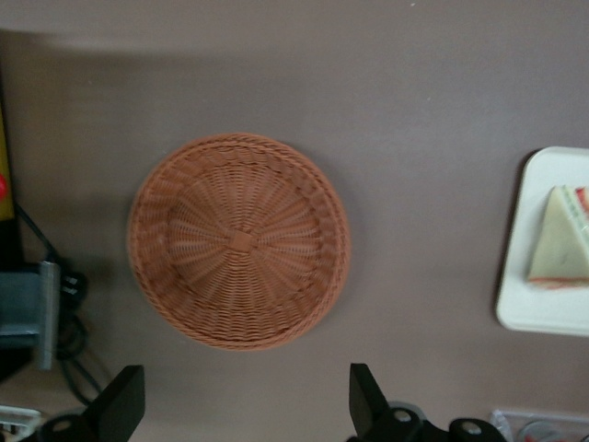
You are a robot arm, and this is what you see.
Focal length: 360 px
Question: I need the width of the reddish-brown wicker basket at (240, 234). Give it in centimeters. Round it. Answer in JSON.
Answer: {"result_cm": 29}

